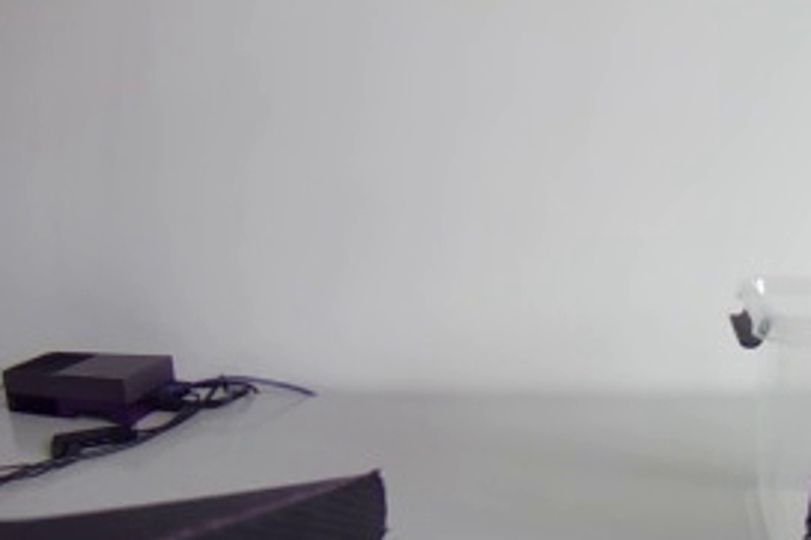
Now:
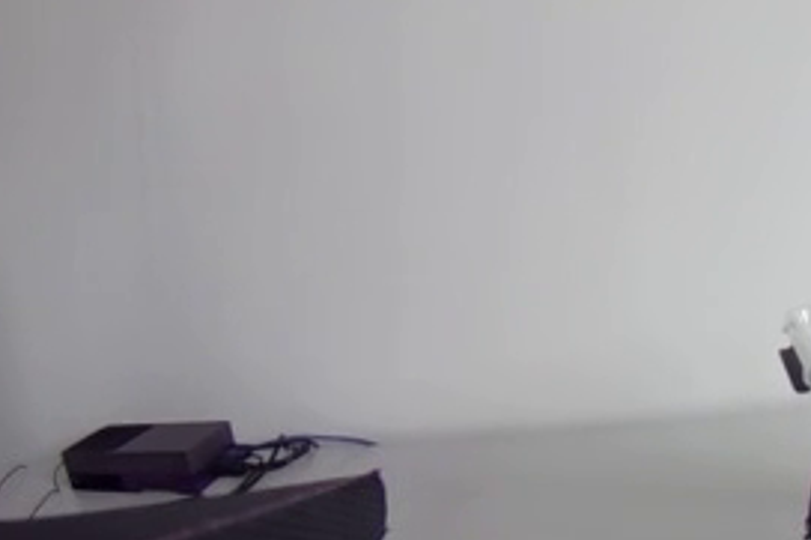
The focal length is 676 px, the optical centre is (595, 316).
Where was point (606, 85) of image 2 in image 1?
[583, 49]
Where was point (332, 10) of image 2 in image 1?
out of view
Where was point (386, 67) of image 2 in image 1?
[366, 11]
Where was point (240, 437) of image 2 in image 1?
[180, 373]
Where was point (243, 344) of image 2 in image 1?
[191, 278]
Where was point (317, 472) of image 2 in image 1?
[250, 413]
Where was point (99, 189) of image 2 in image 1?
[70, 110]
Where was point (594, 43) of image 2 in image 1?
[576, 7]
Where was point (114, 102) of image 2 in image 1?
[96, 24]
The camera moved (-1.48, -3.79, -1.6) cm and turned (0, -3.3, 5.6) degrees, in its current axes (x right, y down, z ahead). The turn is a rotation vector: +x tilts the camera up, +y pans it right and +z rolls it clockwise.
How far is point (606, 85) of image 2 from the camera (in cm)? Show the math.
Match in image 1: (583, 49)
Lens distortion: too large to triangulate
Depth ≈ 74.8 cm
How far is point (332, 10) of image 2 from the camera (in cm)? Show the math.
Match in image 1: out of view, so can't triangulate
Depth ≈ 72.8 cm
